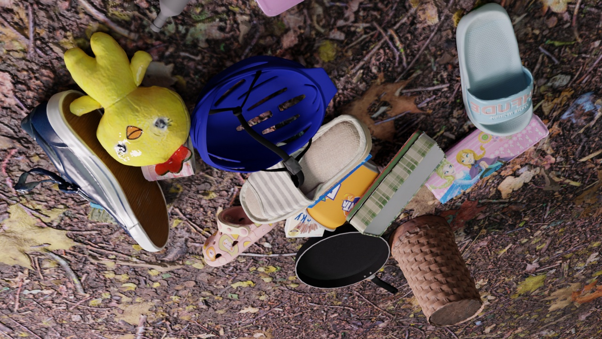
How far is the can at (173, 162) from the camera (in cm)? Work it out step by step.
Edge pixels: (145, 178), (193, 148)
Real size across the line of sight ≈ 9.1 cm
Size in the image = √((193 - 145)² + (178 - 148)²) = 57 px
Focal length ≈ 430 px
Distance = focal length · real size / size in the image = 430 · 9.1 / 57 = 68.6 cm
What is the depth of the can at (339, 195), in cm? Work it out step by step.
Edge pixels: (315, 221), (379, 170)
Real size across the line of sight ≈ 14.7 cm
Size in the image = √((379 - 315)² + (221 - 170)²) = 82 px
Distance = focal length · real size / size in the image = 430 · 14.7 / 82 = 77.1 cm
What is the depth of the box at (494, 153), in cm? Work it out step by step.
Edge pixels: (428, 189), (537, 115)
Real size across the line of sight ≈ 25.3 cm
Size in the image = √((537 - 428)² + (189 - 115)²) = 132 px
Distance = focal length · real size / size in the image = 430 · 25.3 / 132 = 82.4 cm
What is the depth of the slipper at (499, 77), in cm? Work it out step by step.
Edge pixels: (488, 3), (504, 135)
Real size across the line of sight ≈ 21.1 cm
Size in the image = √((504 - 488)² + (135 - 3)²) = 133 px
Distance = focal length · real size / size in the image = 430 · 21.1 / 133 = 68.2 cm
